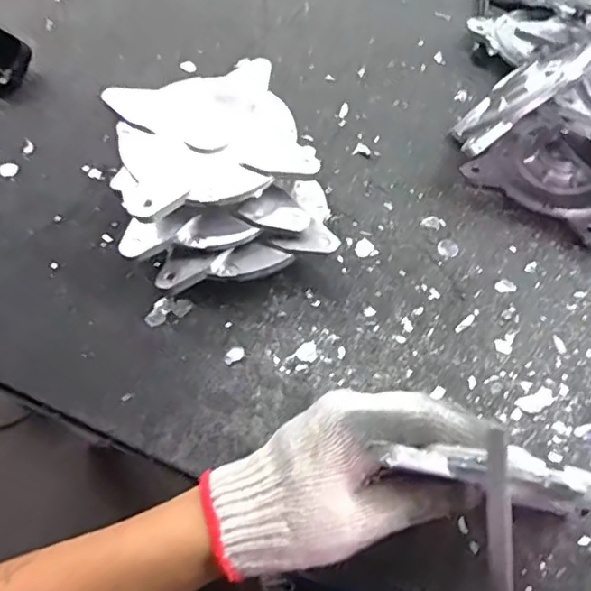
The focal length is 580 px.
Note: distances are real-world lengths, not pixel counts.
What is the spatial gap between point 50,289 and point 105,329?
0.07 m

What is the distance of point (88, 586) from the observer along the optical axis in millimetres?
314

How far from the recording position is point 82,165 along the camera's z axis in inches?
22.18

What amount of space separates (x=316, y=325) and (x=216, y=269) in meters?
0.09

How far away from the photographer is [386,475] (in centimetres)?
31.4

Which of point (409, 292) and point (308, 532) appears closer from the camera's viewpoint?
point (308, 532)

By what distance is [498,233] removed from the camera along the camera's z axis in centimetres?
51.4

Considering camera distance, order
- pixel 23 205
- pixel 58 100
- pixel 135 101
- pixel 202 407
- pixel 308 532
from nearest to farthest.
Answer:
pixel 308 532
pixel 202 407
pixel 135 101
pixel 23 205
pixel 58 100

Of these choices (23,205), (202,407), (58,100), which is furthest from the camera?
(58,100)

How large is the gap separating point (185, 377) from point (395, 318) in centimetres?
17.1

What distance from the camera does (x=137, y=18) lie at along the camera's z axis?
0.67 meters

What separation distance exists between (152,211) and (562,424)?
34.4 centimetres

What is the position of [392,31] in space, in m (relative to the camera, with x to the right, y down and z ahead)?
(0.112, -0.303, 0.651)

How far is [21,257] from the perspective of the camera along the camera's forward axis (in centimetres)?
52.3

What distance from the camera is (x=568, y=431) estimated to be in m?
0.42

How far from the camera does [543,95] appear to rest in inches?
16.83

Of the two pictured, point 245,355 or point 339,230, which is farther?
point 339,230

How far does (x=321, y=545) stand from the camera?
30.6 cm

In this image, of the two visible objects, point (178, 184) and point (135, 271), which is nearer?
point (178, 184)

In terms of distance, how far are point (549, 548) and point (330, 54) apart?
1.719ft

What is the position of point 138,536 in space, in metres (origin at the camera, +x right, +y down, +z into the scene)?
(-0.080, 0.127, 0.329)

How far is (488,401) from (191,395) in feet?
0.74

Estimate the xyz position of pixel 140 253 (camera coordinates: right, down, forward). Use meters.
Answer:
(-0.113, -0.032, 0.460)
